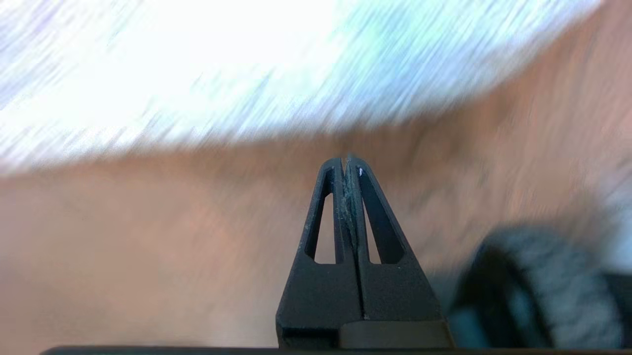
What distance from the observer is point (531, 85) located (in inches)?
9.21

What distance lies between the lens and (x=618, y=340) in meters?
0.265

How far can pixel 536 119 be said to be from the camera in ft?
0.857

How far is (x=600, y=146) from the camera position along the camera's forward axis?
29.5 centimetres

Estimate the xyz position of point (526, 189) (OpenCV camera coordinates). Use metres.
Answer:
(0.216, 0.005, 0.322)

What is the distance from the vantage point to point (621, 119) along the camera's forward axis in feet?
0.893

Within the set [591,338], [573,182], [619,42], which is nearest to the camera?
[619,42]

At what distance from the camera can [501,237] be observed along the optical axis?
0.316 m

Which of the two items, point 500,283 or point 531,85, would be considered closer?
point 531,85

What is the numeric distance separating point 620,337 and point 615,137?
17.4 cm

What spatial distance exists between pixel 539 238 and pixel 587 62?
0.160 meters

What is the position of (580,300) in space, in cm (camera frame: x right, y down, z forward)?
(22.9, 10.0, 27.2)

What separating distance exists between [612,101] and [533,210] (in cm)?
12.7

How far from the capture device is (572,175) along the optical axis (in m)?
0.317

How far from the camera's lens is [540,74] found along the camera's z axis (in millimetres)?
227

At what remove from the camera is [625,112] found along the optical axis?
0.872 ft

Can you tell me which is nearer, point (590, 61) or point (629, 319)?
point (590, 61)

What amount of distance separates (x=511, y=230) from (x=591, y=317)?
9.2 cm

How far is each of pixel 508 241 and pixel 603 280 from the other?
0.079 metres

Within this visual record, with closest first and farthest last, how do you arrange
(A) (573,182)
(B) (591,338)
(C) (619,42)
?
(C) (619,42), (B) (591,338), (A) (573,182)

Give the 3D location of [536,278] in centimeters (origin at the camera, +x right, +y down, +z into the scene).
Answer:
(19.6, 8.3, 27.9)

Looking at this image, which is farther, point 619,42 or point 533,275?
point 533,275

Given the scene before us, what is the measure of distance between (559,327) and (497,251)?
3.00 inches
